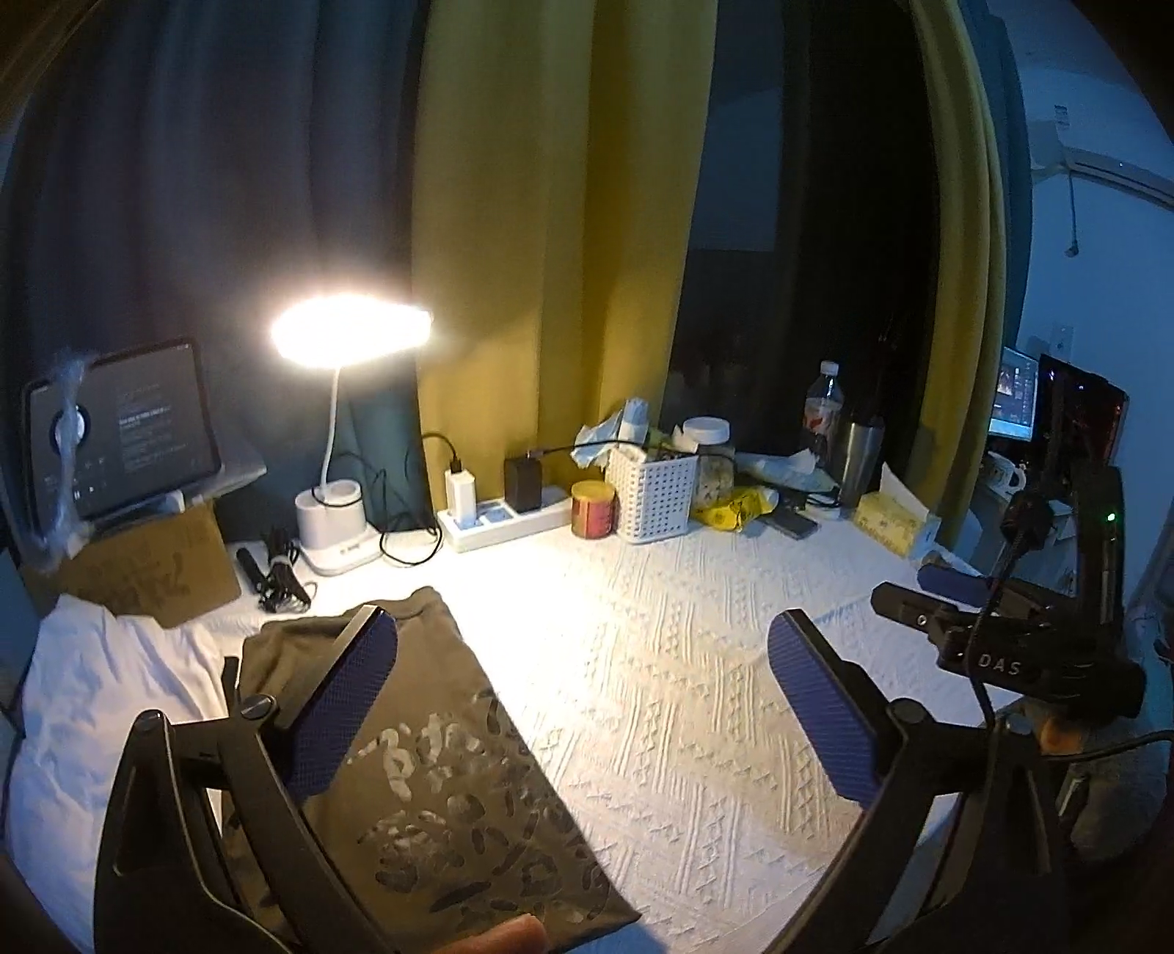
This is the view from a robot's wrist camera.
Q1. Tell me how wide the white basket at pixel x=654, y=492 is. Roughly is fine.
A1. 10 cm

Q2. I want to know how far the white basket at pixel x=654, y=492 is from the camera. Roughly is fine.
A2. 56 cm

